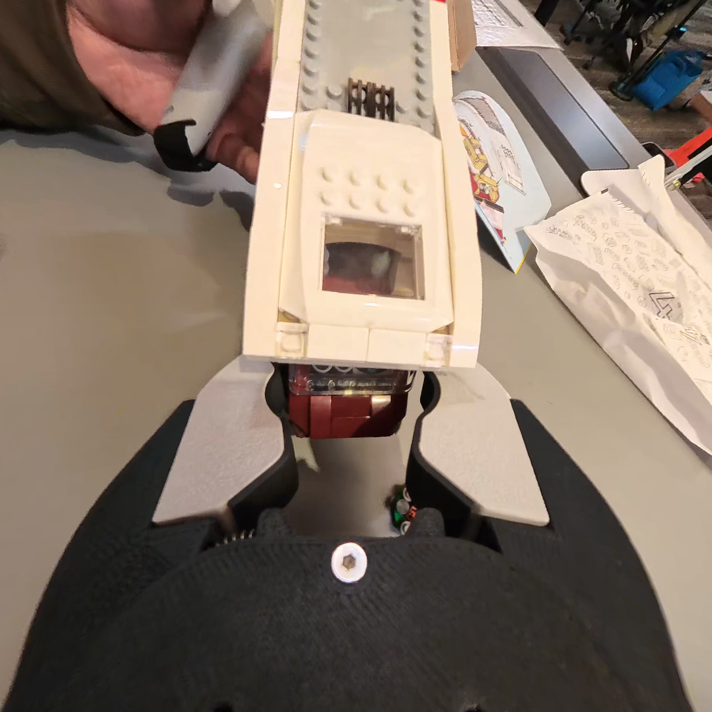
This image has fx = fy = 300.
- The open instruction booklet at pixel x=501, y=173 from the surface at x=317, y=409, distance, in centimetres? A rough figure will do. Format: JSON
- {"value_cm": 29}
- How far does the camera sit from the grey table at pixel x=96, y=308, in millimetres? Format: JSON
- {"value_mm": 181}
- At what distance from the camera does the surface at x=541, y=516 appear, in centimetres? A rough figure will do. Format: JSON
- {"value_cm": 6}
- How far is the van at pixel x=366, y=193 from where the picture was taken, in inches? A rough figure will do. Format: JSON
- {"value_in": 3}
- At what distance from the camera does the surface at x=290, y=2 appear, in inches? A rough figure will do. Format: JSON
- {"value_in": 3}
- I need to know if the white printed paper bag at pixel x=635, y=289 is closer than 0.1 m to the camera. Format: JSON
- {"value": false}
